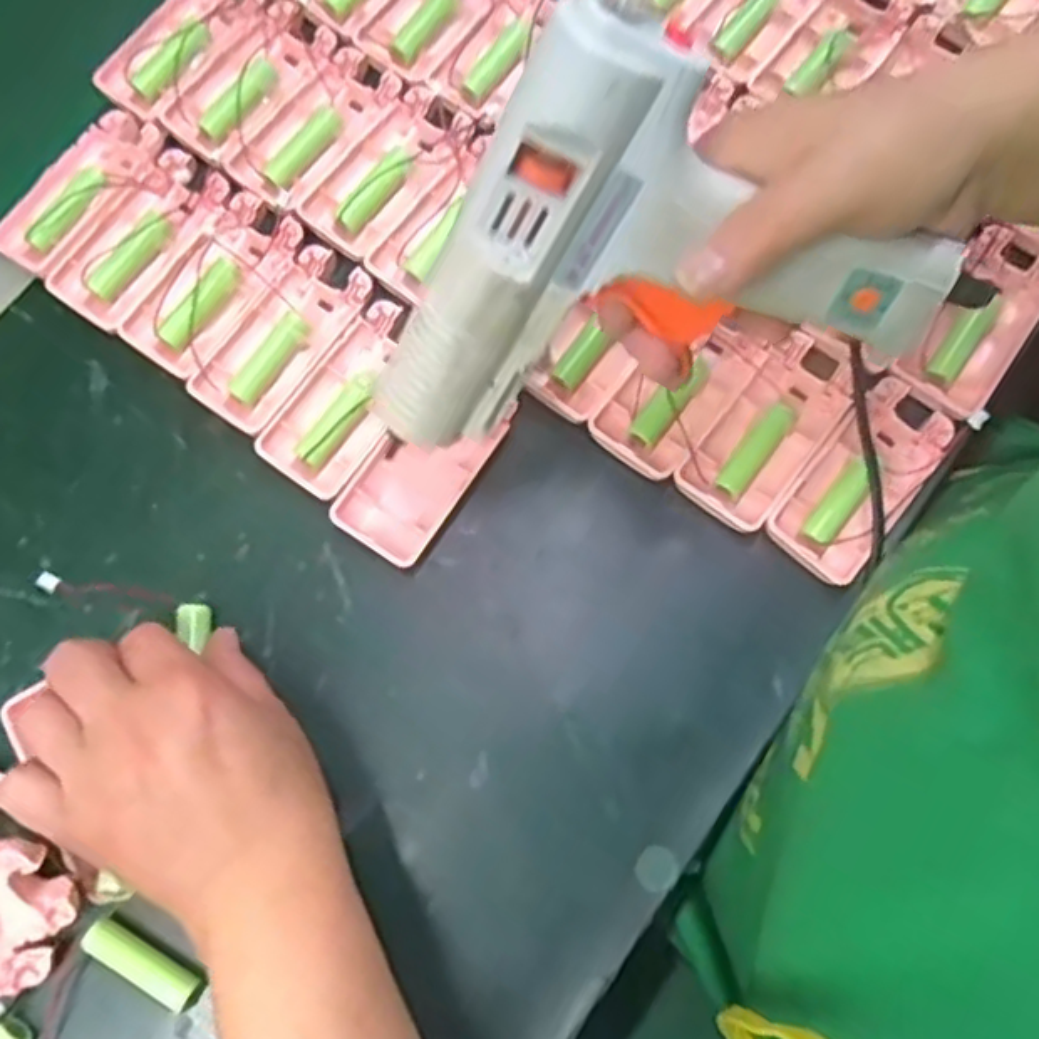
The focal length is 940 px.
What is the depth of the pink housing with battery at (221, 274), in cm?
45.1
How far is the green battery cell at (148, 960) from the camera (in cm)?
37.5
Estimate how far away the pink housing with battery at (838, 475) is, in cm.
42.0
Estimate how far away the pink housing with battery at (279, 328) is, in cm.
45.0
